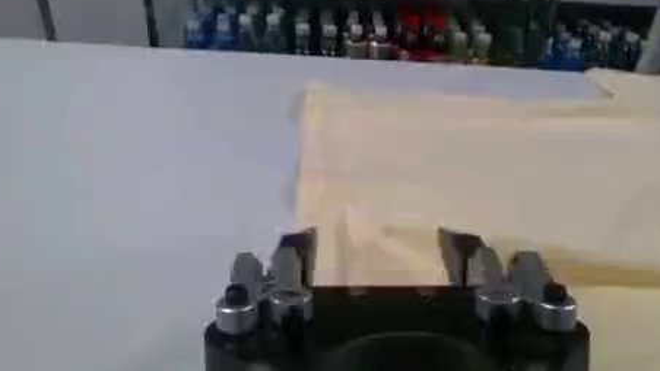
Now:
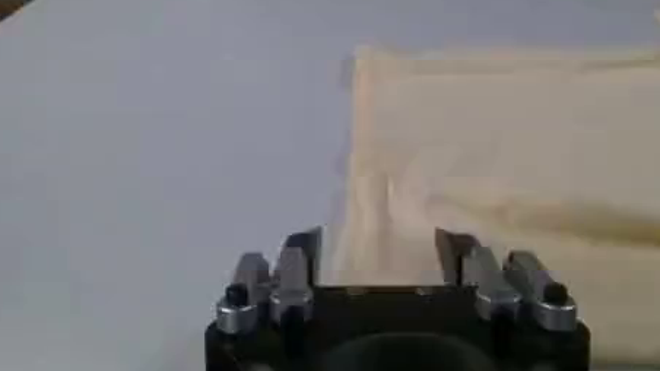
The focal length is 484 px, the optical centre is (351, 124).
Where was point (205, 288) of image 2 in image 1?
out of view
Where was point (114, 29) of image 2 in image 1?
out of view
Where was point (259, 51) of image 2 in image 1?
[151, 180]
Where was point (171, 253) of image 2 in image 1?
out of view
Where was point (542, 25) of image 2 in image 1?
[546, 160]
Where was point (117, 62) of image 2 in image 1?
out of view
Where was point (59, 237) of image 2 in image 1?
out of view
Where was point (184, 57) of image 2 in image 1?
[31, 184]
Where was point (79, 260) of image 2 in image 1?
out of view
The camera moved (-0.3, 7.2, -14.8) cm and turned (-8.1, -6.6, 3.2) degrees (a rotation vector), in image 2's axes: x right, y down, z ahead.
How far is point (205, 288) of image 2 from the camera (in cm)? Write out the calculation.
In image 1: out of view, so can't triangulate
Depth by eye ≈ 27.7 cm
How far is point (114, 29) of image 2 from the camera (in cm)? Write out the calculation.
In image 1: out of view, so can't triangulate
Depth by eye ≈ 55.3 cm
